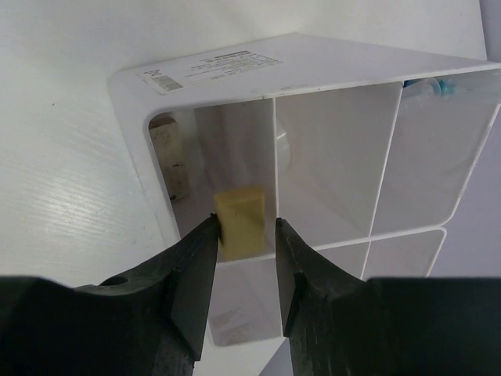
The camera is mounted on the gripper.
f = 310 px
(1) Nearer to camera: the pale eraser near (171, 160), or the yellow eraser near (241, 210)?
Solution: the yellow eraser
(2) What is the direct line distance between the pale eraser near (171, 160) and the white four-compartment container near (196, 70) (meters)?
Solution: 0.063 m
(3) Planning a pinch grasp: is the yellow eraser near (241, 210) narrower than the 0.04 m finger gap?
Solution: yes
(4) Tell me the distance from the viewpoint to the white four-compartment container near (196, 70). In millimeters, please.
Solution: 153 mm
